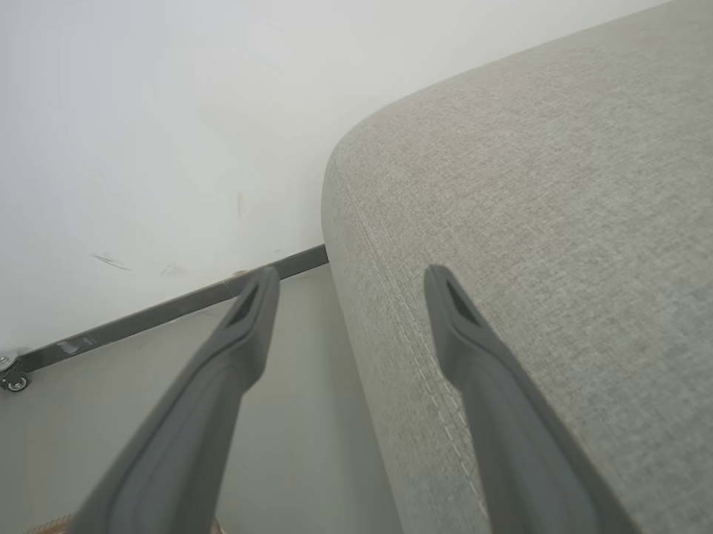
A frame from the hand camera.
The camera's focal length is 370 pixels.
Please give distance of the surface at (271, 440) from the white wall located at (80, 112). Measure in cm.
54.6 cm.
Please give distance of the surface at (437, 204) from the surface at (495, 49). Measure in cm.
52.0 cm.
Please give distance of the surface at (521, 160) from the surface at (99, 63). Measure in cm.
55.6 cm.
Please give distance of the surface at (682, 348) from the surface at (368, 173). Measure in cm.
20.6 cm.
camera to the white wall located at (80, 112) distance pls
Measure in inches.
19.4 in.
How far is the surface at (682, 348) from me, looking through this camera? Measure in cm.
11.4 cm.
